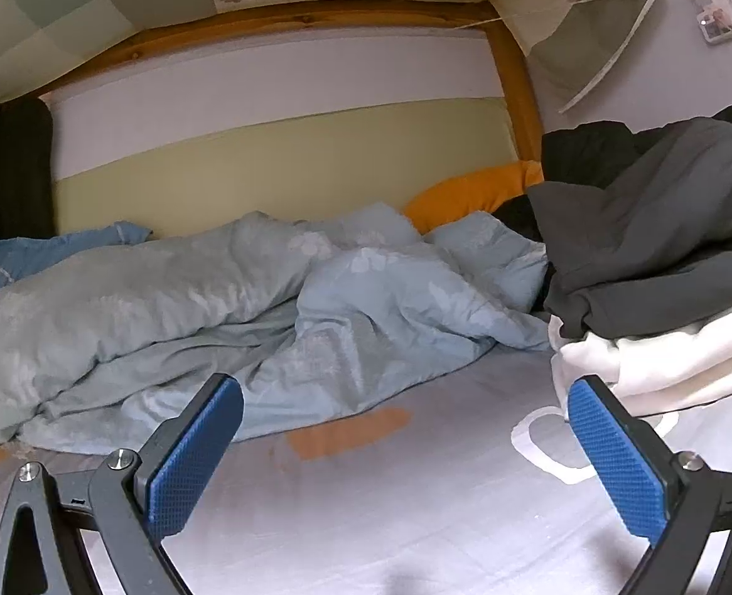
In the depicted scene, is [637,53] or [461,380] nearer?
[461,380]

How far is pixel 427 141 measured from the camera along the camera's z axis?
1.045 metres

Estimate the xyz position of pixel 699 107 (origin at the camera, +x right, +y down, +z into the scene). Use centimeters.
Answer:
(72.1, -40.1, 52.4)

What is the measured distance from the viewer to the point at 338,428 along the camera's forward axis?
0.379 m

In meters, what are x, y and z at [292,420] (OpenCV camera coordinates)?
(-0.079, 0.132, 0.393)

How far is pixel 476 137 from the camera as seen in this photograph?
42.42 inches

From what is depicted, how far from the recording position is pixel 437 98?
3.419ft

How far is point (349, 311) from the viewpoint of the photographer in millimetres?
533

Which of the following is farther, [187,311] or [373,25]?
[373,25]

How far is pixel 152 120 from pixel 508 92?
1.102 m

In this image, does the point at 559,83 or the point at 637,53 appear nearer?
the point at 637,53

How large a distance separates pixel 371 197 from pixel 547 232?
0.780 metres

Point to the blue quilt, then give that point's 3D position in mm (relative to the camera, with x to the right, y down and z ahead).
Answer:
[154,310], at (-337, 27, 548)

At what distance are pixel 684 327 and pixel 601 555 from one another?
17.4 centimetres

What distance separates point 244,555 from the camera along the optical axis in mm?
209

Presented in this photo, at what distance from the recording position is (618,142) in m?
0.468

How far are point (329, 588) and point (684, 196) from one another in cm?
34.1

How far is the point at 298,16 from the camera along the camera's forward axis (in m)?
0.881
